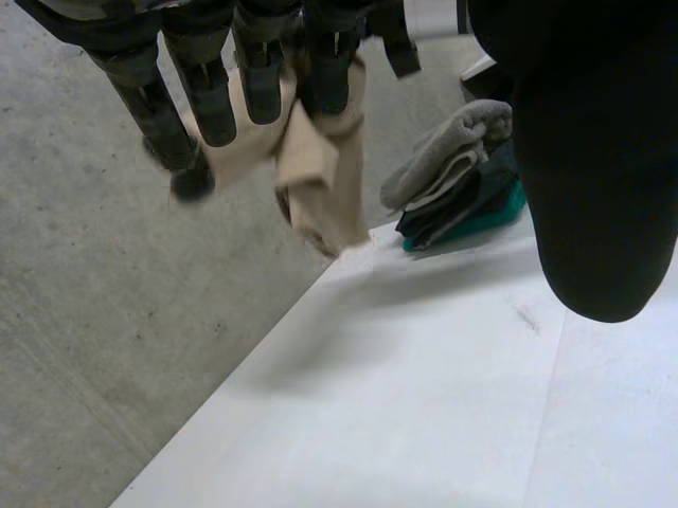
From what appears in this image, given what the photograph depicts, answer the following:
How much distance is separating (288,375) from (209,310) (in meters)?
0.22

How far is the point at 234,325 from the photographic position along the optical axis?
751mm

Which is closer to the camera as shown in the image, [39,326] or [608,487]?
[608,487]

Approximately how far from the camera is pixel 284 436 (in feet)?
1.53

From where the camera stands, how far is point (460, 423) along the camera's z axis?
1.136 feet

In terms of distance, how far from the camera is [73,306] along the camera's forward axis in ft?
1.91

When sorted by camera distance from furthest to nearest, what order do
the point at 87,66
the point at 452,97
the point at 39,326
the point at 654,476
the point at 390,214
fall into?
1. the point at 452,97
2. the point at 390,214
3. the point at 87,66
4. the point at 39,326
5. the point at 654,476

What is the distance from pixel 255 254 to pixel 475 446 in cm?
58.4

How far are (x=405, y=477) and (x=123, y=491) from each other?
45.8cm

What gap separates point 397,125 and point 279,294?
70.5 centimetres

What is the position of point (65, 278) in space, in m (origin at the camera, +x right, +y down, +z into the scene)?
(-0.388, 0.030, 0.582)

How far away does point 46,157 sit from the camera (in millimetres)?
595

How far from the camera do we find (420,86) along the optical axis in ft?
4.58

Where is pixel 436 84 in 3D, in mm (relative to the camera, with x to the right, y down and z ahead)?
(347, -623, 1486)

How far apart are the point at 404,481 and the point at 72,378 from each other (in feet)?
1.57

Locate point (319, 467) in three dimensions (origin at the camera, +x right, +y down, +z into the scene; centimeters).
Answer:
(-2.0, 20.0, 39.4)

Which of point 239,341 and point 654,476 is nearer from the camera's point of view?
point 654,476

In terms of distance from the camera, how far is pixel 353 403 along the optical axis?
0.45m

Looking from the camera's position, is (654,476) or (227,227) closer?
(654,476)

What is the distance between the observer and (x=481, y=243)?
0.61m

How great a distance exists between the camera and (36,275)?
1.834 feet

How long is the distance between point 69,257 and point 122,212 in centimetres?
10.6

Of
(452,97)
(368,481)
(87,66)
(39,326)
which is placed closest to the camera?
(368,481)
